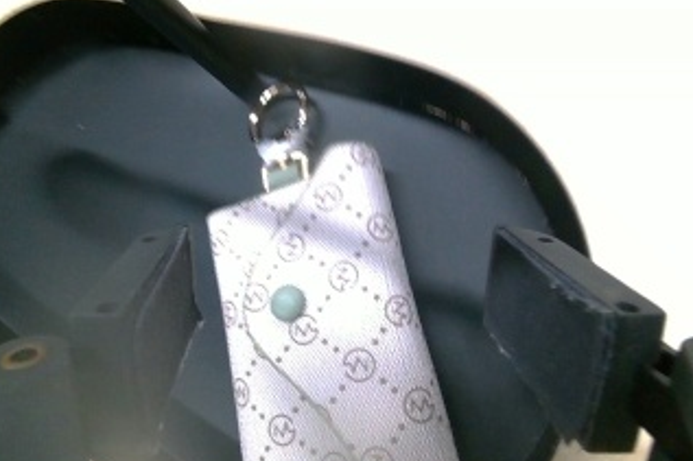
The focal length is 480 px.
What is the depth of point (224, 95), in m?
0.198
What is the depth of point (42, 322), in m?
0.210
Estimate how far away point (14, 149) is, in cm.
24.5
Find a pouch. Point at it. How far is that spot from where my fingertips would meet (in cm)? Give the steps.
Where the fingertips would meet: at (336, 254), depth ≈ 11.2 cm
Pouch: at (329, 400), depth ≈ 12.5 cm
Forward = object depth - fingertip depth = 12.5 - 11.2 = 1.3 cm
Right of the fingertips ≈ -0.1 cm
Down from the fingertips ≈ 4.0 cm
Total distance = sqrt(forward^2 + right^2 + down^2) = sqrt(1.3^2 + (-0.1)^2 + 4.0^2) = 4.2 cm
